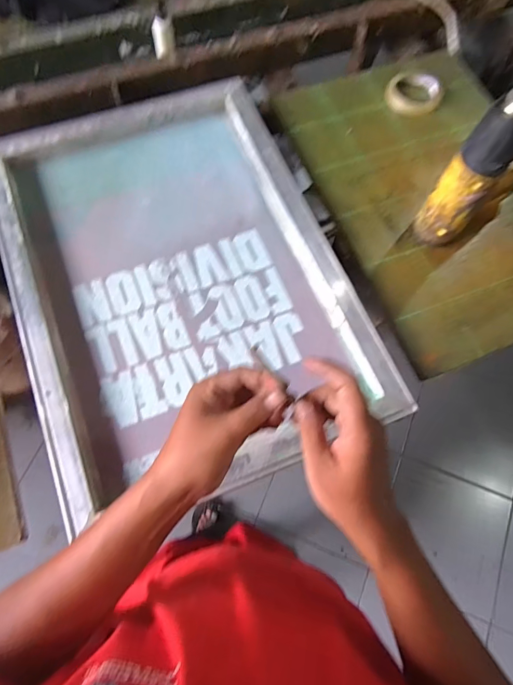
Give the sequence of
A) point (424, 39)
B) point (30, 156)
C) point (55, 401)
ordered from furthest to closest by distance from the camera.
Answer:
1. point (424, 39)
2. point (30, 156)
3. point (55, 401)

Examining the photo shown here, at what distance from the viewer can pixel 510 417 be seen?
1.462 m

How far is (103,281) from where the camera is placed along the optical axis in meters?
0.630

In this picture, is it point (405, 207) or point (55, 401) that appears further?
point (405, 207)

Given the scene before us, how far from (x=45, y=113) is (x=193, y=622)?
0.795 metres

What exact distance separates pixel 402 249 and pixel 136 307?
44.0 centimetres

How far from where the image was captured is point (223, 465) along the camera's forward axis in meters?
0.318

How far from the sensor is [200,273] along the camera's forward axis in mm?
642

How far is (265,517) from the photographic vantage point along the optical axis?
1341 mm

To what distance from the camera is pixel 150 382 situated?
572mm

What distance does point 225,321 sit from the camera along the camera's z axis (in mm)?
613

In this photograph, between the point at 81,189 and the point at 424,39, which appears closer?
the point at 81,189

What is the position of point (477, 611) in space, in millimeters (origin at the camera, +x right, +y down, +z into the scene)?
(695, 845, 1241)

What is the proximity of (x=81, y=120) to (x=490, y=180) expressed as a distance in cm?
65.7

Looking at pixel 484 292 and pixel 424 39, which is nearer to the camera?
pixel 484 292

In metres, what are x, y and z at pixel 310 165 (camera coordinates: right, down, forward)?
(0.096, -0.313, 0.739)

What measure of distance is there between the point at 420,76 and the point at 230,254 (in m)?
0.538

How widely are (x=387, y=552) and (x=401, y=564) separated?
0.015 meters

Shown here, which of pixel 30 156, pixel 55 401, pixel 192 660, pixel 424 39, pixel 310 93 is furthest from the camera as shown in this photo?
pixel 424 39

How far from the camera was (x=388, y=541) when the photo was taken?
0.989ft

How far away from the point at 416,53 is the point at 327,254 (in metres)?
0.557

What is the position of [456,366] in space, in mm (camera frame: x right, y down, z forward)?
(299, 36, 611)

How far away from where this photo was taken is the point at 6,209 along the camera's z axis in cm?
64.5
